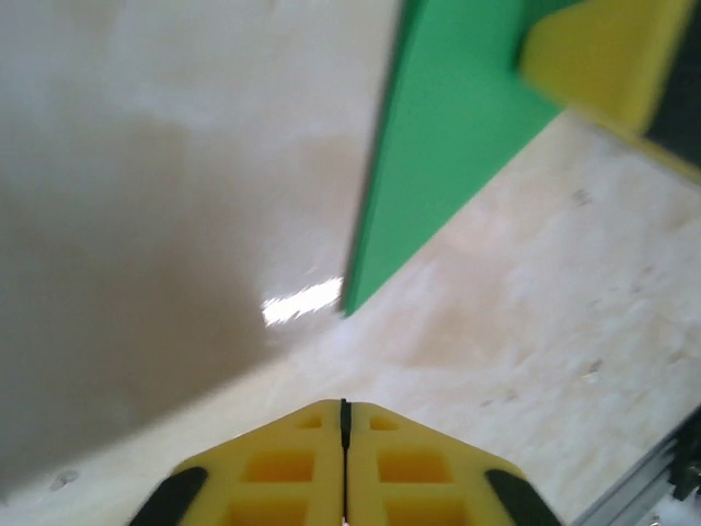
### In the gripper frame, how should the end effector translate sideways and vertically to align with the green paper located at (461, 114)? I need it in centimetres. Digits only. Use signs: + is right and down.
(3.1, -5.8)

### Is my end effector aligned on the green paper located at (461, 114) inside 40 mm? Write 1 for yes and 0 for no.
0

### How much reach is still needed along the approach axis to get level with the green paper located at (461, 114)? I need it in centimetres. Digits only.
5.5

